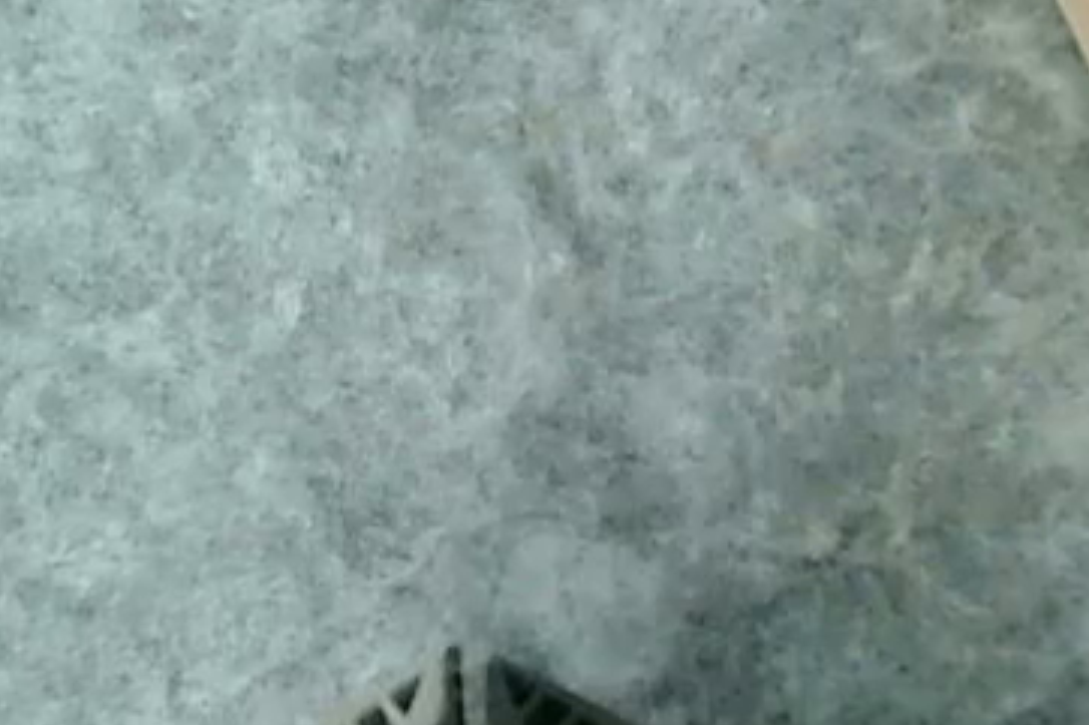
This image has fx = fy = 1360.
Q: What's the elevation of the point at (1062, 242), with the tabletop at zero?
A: 0.0 cm
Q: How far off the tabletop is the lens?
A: 13.7 cm
